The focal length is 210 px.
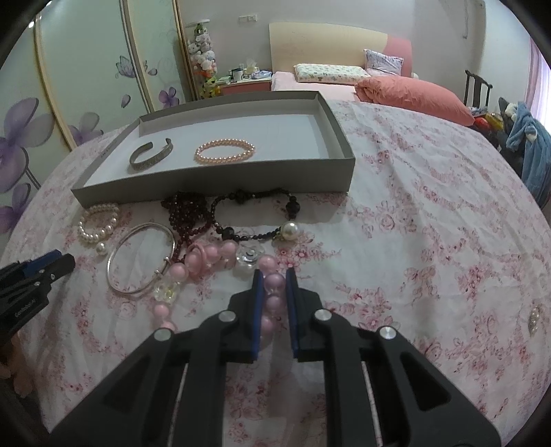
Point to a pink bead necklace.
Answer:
[213,261]

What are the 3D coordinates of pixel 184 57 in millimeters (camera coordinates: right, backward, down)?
(-914, -1493, -1697)

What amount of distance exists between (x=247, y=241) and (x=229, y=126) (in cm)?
20.5

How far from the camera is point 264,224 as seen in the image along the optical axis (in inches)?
6.34

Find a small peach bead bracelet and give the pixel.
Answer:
(225, 150)

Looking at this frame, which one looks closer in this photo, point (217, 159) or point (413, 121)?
point (217, 159)

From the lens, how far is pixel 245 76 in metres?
1.640

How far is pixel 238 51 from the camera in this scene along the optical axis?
1560 mm

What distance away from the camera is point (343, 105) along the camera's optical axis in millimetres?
325

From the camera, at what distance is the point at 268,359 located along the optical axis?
0.100 metres

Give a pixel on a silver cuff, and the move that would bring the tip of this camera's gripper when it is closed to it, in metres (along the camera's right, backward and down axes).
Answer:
(152, 156), offset (-0.172, -0.121, -0.133)

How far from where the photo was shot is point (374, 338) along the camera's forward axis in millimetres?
62

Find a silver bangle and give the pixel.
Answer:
[142,261]

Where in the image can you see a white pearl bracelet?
(97, 223)

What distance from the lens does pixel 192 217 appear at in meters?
0.163

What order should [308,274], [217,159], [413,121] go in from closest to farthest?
[308,274]
[217,159]
[413,121]

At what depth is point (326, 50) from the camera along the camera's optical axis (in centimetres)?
146.9

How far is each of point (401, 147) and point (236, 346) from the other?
0.278 metres

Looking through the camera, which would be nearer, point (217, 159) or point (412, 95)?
point (217, 159)

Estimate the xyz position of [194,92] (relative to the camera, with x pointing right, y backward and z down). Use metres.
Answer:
(-0.862, -1.843, -1.428)

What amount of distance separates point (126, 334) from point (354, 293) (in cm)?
15.8

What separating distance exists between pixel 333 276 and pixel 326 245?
0.080ft

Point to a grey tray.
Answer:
[220, 187]
